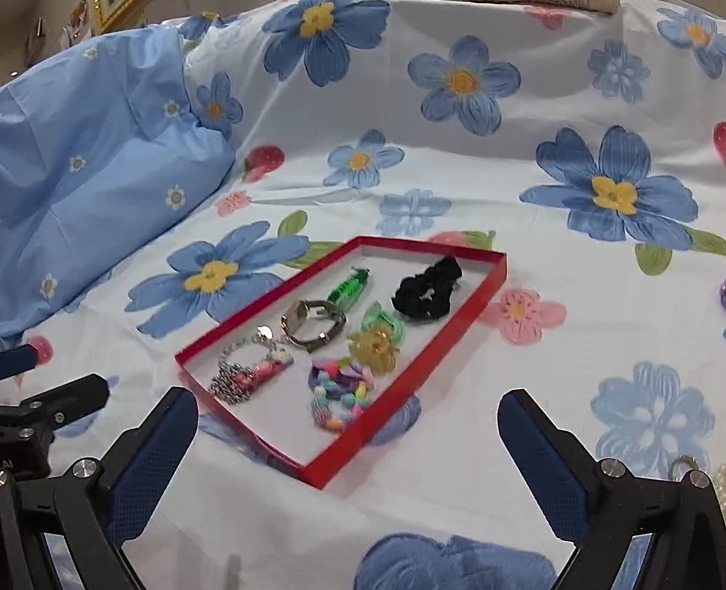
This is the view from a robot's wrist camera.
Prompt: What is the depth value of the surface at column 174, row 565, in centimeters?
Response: 14.1 cm

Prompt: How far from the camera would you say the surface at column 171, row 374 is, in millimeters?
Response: 332 mm

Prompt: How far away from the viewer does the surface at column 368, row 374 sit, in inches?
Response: 10.9 in

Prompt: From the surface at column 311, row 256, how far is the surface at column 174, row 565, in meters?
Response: 0.407 m

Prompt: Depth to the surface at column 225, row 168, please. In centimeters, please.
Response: 75.1 cm

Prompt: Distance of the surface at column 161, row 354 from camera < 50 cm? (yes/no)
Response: yes

